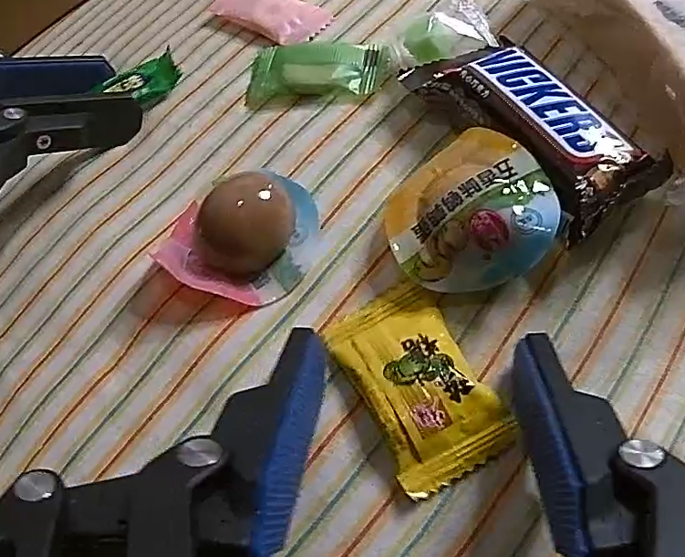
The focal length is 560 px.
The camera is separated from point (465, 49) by 6.3 inches.
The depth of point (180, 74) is 7.3 inches.
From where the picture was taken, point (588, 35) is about 5.9 inches away.
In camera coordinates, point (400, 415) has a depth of 4.5 inches.
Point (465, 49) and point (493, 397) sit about 4.2 inches from each other.
